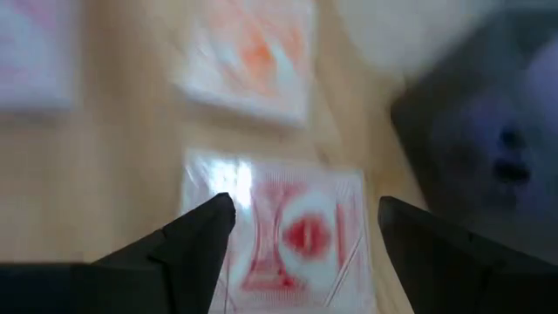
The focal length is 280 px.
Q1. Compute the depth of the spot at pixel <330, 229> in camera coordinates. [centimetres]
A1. 15.4 centimetres

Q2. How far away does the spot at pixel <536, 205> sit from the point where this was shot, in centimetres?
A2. 12.9 centimetres

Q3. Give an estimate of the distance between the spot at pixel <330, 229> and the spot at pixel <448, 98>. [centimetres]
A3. 9.6 centimetres

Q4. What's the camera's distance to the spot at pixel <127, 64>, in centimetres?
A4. 14.0 centimetres

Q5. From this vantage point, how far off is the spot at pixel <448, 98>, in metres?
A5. 0.153 metres

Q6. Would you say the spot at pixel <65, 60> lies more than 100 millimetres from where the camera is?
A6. yep

